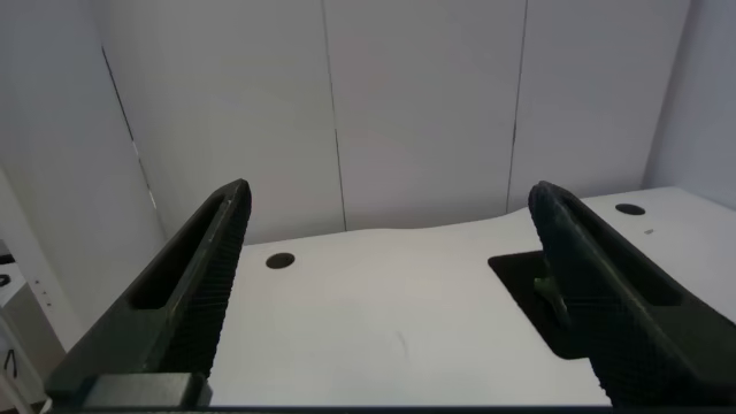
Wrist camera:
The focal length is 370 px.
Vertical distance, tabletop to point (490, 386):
0.0 centimeters.
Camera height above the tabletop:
41.4 centimeters.
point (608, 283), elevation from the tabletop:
35.8 centimeters.
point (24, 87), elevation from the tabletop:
38.4 centimeters.
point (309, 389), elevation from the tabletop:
0.0 centimeters.
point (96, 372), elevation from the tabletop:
36.4 centimeters.
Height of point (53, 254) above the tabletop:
21.4 centimeters.
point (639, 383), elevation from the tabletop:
34.5 centimeters.
